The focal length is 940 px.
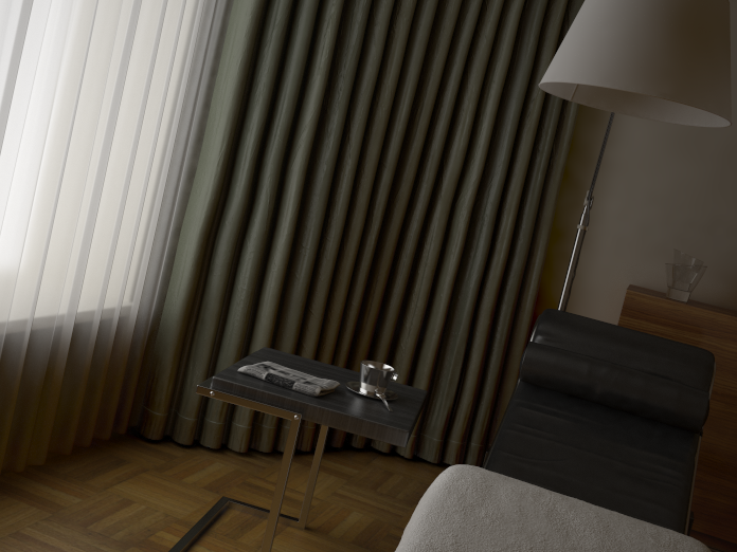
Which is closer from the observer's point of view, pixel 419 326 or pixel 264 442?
pixel 264 442

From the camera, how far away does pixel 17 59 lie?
225 cm

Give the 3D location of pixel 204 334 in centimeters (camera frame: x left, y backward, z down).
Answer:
(58, -332, 21)

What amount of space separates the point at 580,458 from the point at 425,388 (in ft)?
3.54

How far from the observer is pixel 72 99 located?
2491 mm

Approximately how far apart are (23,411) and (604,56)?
186 centimetres

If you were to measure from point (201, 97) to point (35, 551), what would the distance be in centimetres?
155

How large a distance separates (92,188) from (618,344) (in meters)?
1.71

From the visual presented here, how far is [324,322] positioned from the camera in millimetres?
3543

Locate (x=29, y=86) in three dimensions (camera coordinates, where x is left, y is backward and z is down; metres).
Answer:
(0.86, -2.33, -0.48)

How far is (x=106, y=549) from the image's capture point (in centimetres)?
246

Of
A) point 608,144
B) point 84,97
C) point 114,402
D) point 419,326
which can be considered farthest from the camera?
point 608,144

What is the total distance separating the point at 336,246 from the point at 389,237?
26cm

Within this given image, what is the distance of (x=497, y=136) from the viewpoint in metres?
3.73

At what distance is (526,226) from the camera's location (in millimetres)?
3820

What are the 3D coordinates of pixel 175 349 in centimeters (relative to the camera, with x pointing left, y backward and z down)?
(68, -328, 26)

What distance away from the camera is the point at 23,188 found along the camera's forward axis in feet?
7.94

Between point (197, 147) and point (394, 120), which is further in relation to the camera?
point (394, 120)

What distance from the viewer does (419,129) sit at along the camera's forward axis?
3553 mm

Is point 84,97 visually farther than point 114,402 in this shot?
No

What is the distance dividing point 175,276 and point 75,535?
1.04 m

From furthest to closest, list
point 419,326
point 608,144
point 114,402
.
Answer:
point 608,144
point 419,326
point 114,402

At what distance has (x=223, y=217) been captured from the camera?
10.7 ft
